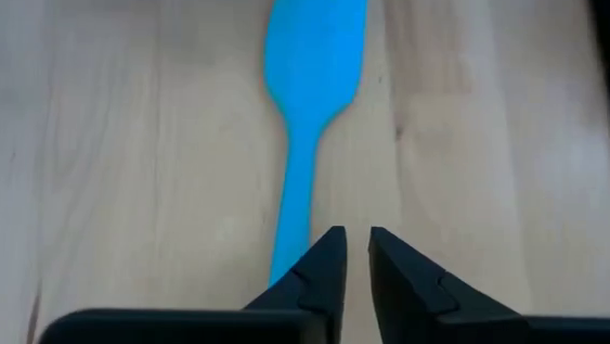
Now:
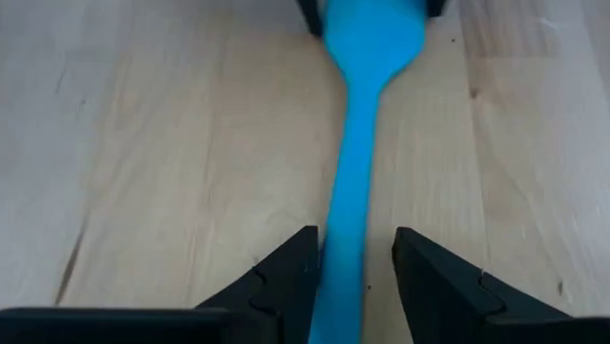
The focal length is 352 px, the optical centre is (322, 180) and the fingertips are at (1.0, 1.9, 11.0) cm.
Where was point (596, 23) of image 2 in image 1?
[505, 58]
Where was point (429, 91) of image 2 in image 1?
[359, 132]
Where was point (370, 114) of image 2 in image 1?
[305, 161]
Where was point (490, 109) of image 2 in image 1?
[412, 147]
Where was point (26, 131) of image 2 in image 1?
out of view
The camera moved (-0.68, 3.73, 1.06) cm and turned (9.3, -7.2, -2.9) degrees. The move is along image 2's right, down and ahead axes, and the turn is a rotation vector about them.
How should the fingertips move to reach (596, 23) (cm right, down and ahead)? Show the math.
Match in image 1: (505, 58)
Lens distortion: small
Without the rotation = (505, 58) rotated by (-9.3, 7.2, 2.9) degrees = (561, 123)
Shift in y = 123 - 23 = 100 px
Pixels from centre = 123 - 180 = -57 px
Depth = (focal length × move down - pixels from centre × move ahead) / shift = (352 × 3.73 - (-57) × 1.06) / 100 = (1312.96 - (-60.42)) / 100 = 1373.38 / 100 = 13.7 cm
Right of the camera ≈ 10.8 cm
Down from the camera ≈ -6.2 cm
Offset = (right, down, depth) - fingertips = (10.8, -6.2, 13.7) - (1.0, 1.9, 11.0) = (9.8, -8.1, 2.7) cm
Between the fingers? no
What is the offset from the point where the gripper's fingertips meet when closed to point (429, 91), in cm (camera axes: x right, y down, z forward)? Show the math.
Match in image 1: (359, 132)
Lens distortion: small
Without the rotation = (359, 132) rotated by (-9.3, 7.2, 2.9) degrees = (405, 192)
Shift in y = 192 - 91 = 101 px
Pixels from centre = 192 - 180 = 12 px
Depth = (focal length × move down - pixels from centre × move ahead) / shift = (352 × 3.73 - 12 × 1.06) / 101 = (1312.96 - 12.72) / 101 = 1300.24 / 101 = 12.9 cm
Right of the camera = (x - centre x) × depth / focal length = (429 - 322) × 12.9 / 352 = 3.9 cm
Down from the camera = (y - centre y) × depth / focal length = (91 - 180) × 12.9 / 352 = -3.3 cm
Offset = (right, down, depth) - fingertips = (3.9, -3.3, 12.9) - (1.0, 1.9, 11.0) = (2.9, -5.2, 1.9) cm
Between the fingers? no
